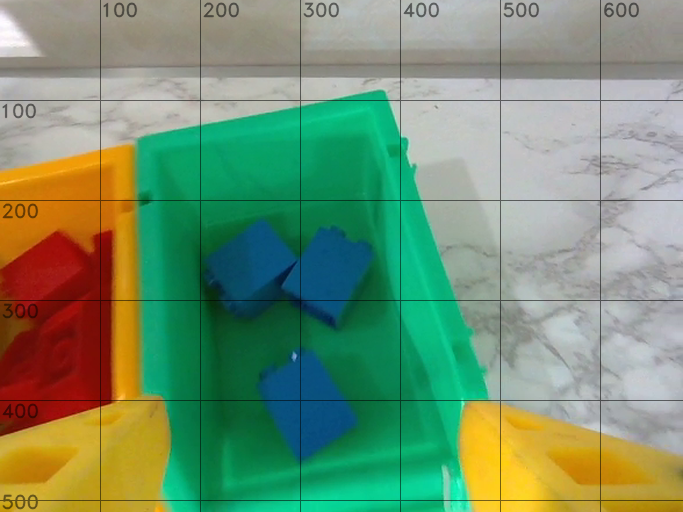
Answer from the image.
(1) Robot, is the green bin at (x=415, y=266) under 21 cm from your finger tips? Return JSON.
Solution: {"estimate": true}
